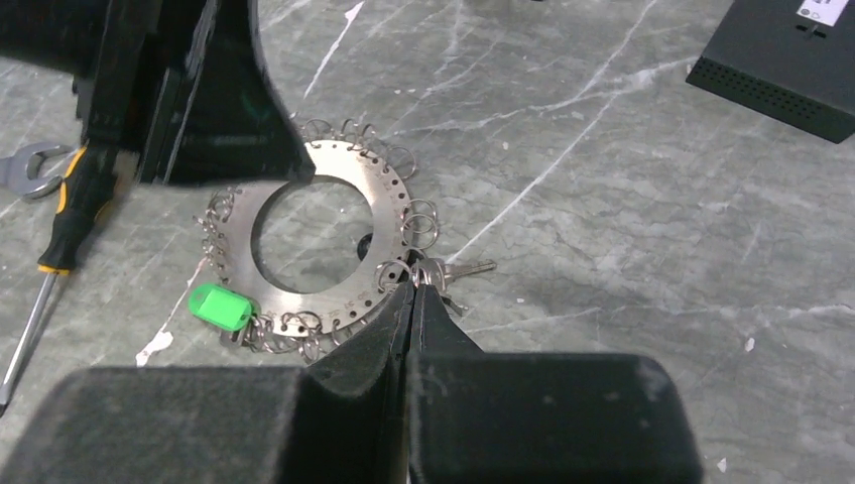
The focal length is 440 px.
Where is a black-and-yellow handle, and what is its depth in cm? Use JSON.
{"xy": [87, 189], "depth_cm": 31.2}
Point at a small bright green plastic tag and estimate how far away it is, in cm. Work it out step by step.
Position in the image: (218, 307)
Opposite edges: (212, 324), (227, 290)
Size in pixels = √((227 − 212)² + (324 − 290)²) = 37 px
Real size ≈ 2.3 cm
Depth = focal length × real size / size in pixels = 440 × 2.3 / 37 = 27.4 cm
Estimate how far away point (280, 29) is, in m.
0.366
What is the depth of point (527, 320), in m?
0.264
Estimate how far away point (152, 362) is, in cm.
28.8
